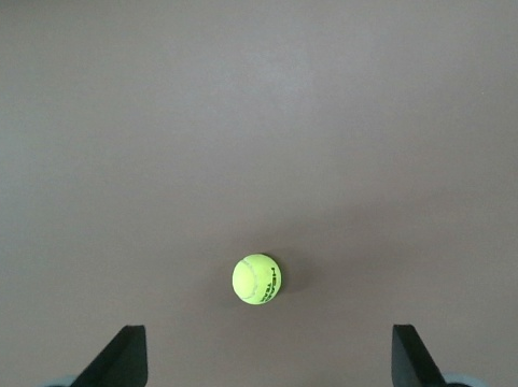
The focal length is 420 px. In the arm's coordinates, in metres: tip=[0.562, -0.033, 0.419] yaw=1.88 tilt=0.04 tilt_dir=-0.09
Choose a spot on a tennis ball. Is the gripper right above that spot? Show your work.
Tennis ball: pixel (255, 280)
Where the gripper would land: (294, 184)
Error right in the picture ≈ -0.053 m
Error up in the picture ≈ -0.119 m
Picture right, in the arm's axes = (cos(yaw), sin(yaw)) = (cos(1.88), sin(1.88)) = (-0.304, 0.953)
Picture up, in the arm's axes = (-sin(yaw), cos(yaw)) = (-0.953, -0.304)
Move = error right × picture right + error up × picture up = -0.053 × (-0.304, 0.953) + (-0.119) × (-0.953, -0.304) = (0.130, -0.014) m
New position = tip + move = (0.562, -0.033) + (0.130, -0.014) = (0.692, -0.047) m
Length of the move = √(0.130² + (-0.014)²) = 0.131 m
Lined up (within 0.02 m)? 0.131 ≥ 0.02, so no
